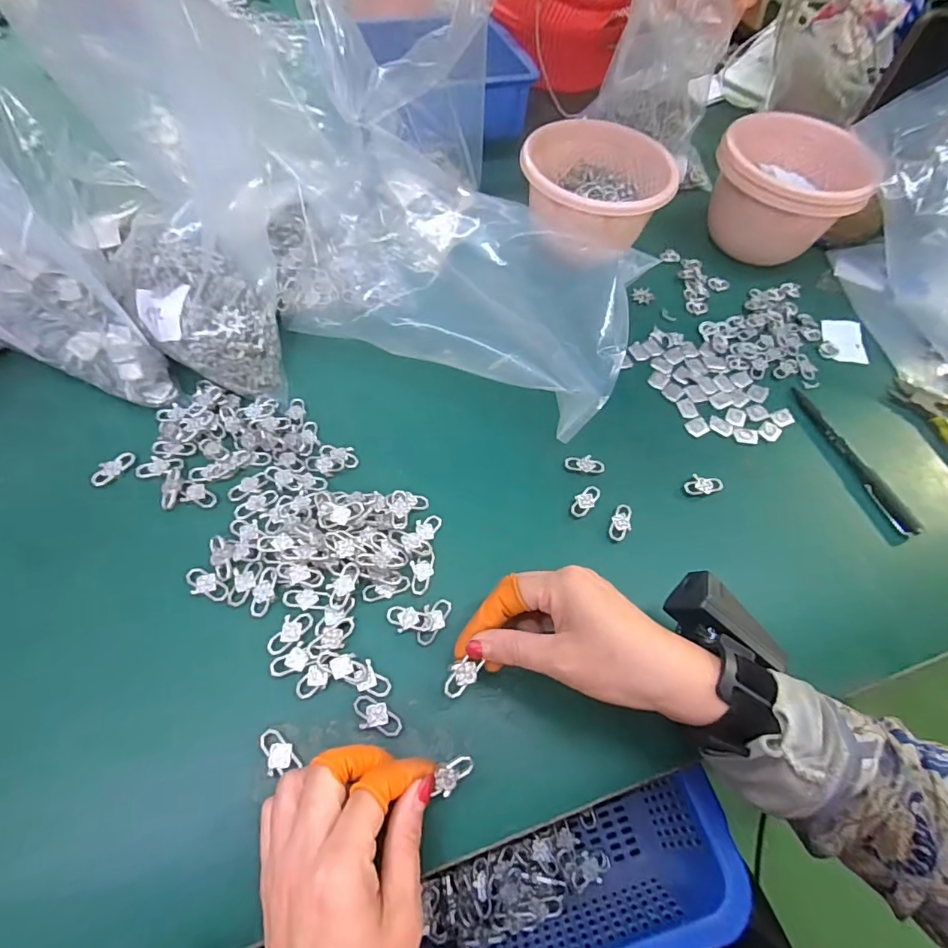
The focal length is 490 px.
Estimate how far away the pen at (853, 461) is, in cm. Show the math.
Opposite edges: (794, 387), (915, 535)
Real size across the view ≈ 16.4 cm
Apparent size = √((915 − 794)² + (535 − 387)²) = 191 px
Distance from the camera = focal length × real size ÷ apparent size = 490 × 16.4 ÷ 191 = 42.1 cm
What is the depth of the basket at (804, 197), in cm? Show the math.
Opposite edges: (712, 190), (878, 189)
Real size across the view ≈ 17.7 cm
Apparent size = √((878 − 712)² + (190 − 189)²) = 166 px
Distance from the camera = focal length × real size ÷ apparent size = 490 × 17.7 ÷ 166 = 52.2 cm
